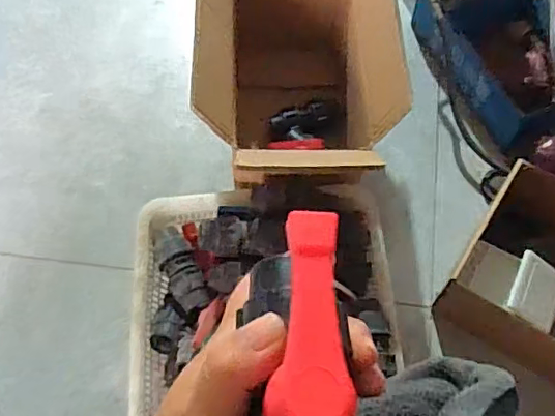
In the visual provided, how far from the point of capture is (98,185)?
0.899 meters

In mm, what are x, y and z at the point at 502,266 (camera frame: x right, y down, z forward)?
(308, 80, 779)

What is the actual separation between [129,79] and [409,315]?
0.601 metres

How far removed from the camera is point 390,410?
23.5cm

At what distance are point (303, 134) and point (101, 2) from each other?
1.645ft

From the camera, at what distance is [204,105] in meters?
0.667

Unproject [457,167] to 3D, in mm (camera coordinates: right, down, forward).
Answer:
(289, -66, 919)

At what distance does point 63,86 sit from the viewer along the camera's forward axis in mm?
974

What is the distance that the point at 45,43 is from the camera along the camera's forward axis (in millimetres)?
1042

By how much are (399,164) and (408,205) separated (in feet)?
0.275

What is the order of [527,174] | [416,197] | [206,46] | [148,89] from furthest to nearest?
[148,89], [416,197], [527,174], [206,46]

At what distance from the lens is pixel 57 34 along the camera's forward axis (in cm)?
106.0

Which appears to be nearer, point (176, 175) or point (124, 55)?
point (176, 175)

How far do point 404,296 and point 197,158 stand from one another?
1.294 feet

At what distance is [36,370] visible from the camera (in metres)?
0.795

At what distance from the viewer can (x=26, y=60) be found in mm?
1015

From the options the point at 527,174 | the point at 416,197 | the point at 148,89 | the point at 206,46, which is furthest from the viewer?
the point at 148,89

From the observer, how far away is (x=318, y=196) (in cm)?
72.0

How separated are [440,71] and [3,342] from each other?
2.561 feet

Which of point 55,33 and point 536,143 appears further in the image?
point 55,33

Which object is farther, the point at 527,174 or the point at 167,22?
the point at 167,22

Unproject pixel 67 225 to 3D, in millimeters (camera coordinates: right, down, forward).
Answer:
(-304, 25, 868)

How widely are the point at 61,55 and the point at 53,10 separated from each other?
13.6 centimetres
